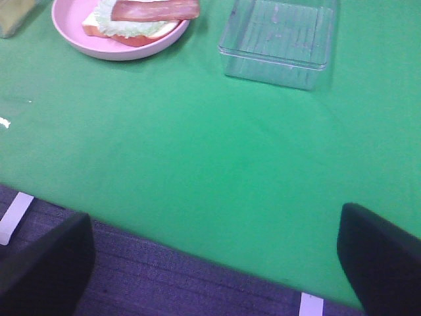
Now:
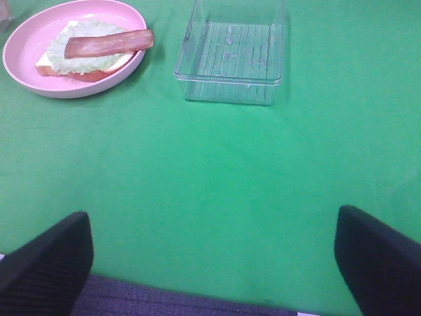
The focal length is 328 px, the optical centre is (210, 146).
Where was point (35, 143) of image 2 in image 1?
[77, 100]
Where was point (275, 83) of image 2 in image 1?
[319, 68]
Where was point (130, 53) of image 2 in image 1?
[175, 22]
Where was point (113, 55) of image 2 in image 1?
[158, 22]
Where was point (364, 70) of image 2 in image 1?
[412, 66]
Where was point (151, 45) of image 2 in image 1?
[196, 15]
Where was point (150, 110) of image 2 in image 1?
[189, 81]
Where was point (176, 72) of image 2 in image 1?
[220, 46]
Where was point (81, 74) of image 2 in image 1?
[126, 37]
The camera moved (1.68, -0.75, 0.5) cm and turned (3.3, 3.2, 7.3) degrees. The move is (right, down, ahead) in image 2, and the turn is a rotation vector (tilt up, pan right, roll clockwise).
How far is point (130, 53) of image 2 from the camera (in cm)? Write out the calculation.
In image 1: (175, 22)
Lens distortion: small
Corrected for the turn = (175, 22) rotated by (-3.3, -3.2, -7.3) degrees = (143, 49)
Disparity in x = 143 - 130 = 13 px
Pixels from centre = 143 - 210 = -67 px
Depth = (focal length * move right - pixels from centre * move ahead) / disparity = (328 * 1.68 - (-67) * 0.5) / 13 = (551.04 - (-33.5)) / 13 = 584.54 / 13 = 45.0 cm
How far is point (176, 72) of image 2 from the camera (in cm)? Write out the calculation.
In image 1: (220, 46)
Lens distortion: small
Corrected for the turn = (220, 46) rotated by (-3.3, -3.2, -7.3) degrees = (190, 67)
Disparity in x = 190 - 176 = 14 px
Pixels from centre = 190 - 210 = -20 px
Depth = (focal length * move right - pixels from centre * move ahead) / disparity = (328 * 1.68 - (-20) * 0.5) / 14 = (551.04 - (-10)) / 14 = 561.04 / 14 = 40.1 cm
